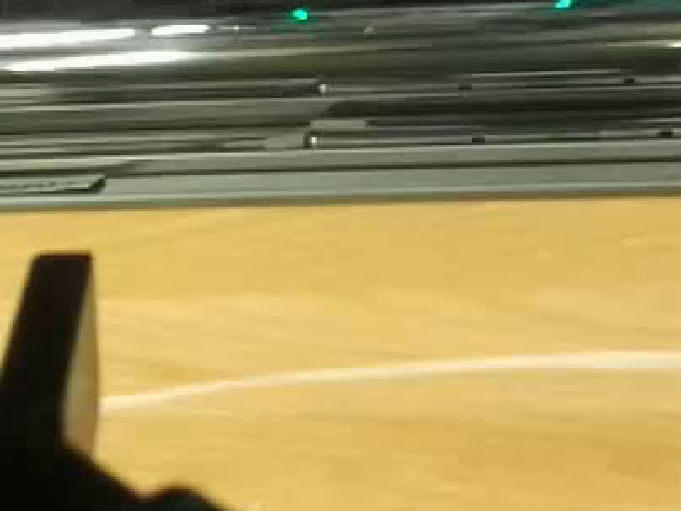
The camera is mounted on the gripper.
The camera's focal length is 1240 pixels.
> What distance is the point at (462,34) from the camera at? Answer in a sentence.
Seen from the camera, the point at (462,34) lies at a depth of 41.9 centimeters.
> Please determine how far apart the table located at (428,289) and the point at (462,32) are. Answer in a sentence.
Measured point to point, the table located at (428,289) and the point at (462,32) are 8.7 centimeters apart.
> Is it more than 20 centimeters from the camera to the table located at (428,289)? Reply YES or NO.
YES
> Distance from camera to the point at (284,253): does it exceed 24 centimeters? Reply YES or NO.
YES
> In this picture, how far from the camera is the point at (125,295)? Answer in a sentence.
As far as I can tell, the point at (125,295) is 42.4 centimeters from the camera.
